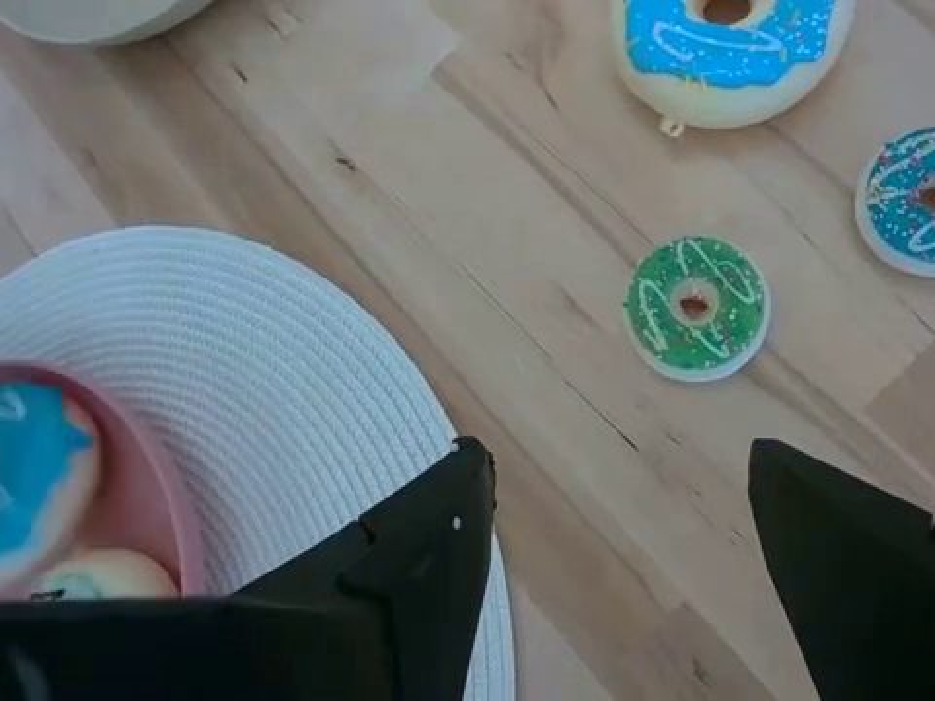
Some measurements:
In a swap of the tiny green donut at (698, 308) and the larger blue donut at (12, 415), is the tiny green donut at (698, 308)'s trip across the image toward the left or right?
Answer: left
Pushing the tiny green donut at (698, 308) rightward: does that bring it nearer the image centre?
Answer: no
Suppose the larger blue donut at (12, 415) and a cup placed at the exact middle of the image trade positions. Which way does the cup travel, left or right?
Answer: left
